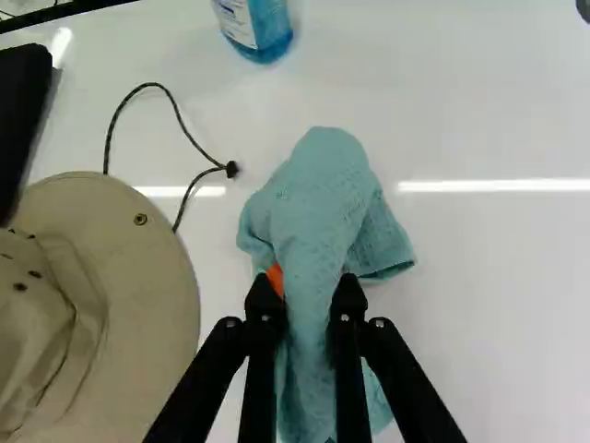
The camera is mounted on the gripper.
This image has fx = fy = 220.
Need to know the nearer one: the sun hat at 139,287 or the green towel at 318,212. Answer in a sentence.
When the sun hat at 139,287 and the green towel at 318,212 are compared by distance to the camera, the closer is the green towel.
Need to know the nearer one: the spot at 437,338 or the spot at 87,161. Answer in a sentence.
When the spot at 437,338 and the spot at 87,161 are compared by distance to the camera, the closer is the spot at 437,338.
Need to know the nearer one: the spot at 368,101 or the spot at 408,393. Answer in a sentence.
When the spot at 368,101 and the spot at 408,393 are compared by distance to the camera, the closer is the spot at 408,393.
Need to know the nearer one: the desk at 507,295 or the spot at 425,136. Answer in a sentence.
When the desk at 507,295 and the spot at 425,136 are compared by distance to the camera, the closer is the desk at 507,295.
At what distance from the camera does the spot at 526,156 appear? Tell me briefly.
From the lens, the spot at 526,156 is about 213mm away.
